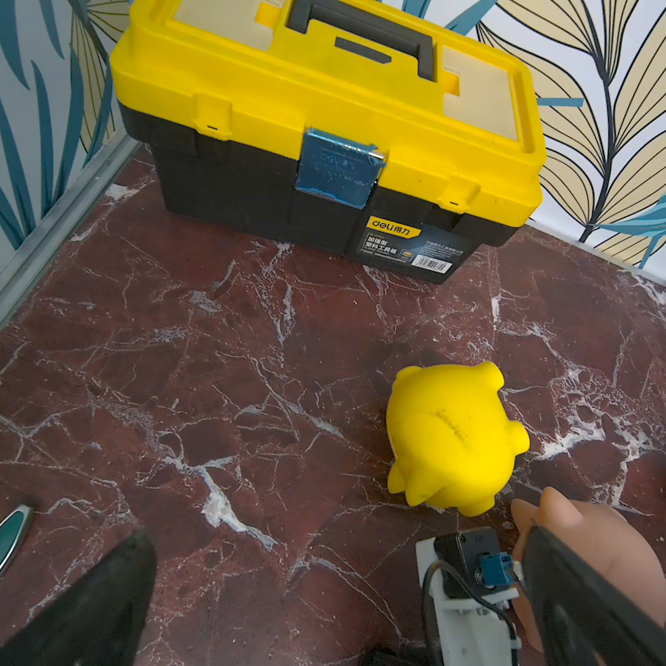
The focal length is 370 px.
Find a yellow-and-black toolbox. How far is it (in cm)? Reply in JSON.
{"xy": [324, 114], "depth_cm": 28.1}
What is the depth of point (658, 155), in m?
0.47
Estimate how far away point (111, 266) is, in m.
0.37
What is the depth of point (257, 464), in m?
0.33
